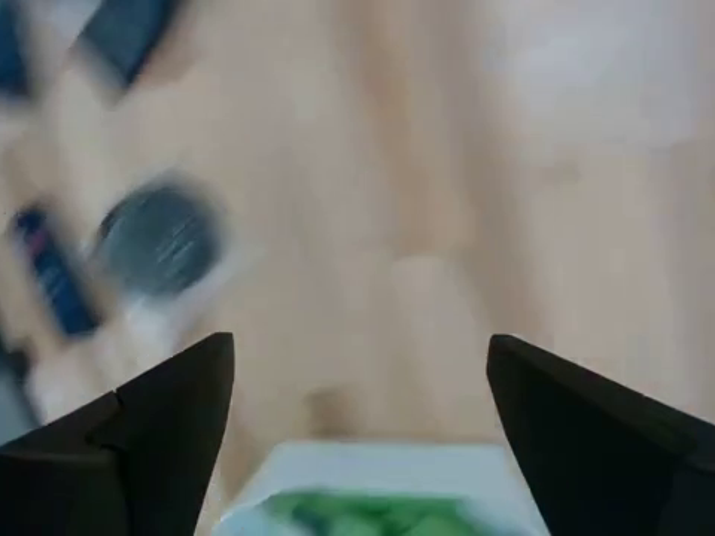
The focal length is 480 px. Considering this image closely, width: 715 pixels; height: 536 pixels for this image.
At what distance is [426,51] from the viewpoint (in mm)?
277

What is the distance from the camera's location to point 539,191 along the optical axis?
11.26 inches

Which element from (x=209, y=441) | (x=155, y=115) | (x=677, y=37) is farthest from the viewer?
(x=155, y=115)

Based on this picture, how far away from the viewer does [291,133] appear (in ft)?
0.972

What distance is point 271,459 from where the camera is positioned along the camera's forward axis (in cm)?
33.7

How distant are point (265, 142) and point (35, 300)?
22.1cm

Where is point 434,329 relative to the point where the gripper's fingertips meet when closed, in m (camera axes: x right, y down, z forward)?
(0.047, 0.020, 0.204)

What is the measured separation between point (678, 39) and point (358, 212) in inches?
7.38

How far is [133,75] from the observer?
0.297m

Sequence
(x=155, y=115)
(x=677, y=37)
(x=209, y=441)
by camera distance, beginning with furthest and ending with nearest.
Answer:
(x=155, y=115) → (x=677, y=37) → (x=209, y=441)

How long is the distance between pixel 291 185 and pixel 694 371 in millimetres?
264

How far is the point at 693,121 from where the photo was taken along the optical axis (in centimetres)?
26.8

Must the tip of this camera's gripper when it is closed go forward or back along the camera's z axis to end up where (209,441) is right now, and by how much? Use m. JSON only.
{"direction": "back", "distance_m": 0.022}

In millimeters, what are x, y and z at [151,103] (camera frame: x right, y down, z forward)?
(-134, -107, 303)

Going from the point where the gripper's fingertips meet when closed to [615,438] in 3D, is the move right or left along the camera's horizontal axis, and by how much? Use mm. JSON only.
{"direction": "right", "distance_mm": 35}

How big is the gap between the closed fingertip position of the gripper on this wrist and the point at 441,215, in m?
0.200

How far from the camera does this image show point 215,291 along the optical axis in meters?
0.327

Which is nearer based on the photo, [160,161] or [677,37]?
[677,37]

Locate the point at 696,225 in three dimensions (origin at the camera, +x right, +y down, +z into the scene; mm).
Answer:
(185, -23, 280)

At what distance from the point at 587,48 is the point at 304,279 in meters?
0.206

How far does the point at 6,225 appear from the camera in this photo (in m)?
0.338

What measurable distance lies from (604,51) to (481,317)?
160 millimetres

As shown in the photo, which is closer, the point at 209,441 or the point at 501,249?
the point at 209,441

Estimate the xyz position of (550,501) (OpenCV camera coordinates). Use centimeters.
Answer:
(3.3, 4.0, 8.6)

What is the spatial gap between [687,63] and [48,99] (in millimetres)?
382

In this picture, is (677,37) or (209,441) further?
(677,37)

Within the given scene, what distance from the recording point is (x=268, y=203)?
30.8cm
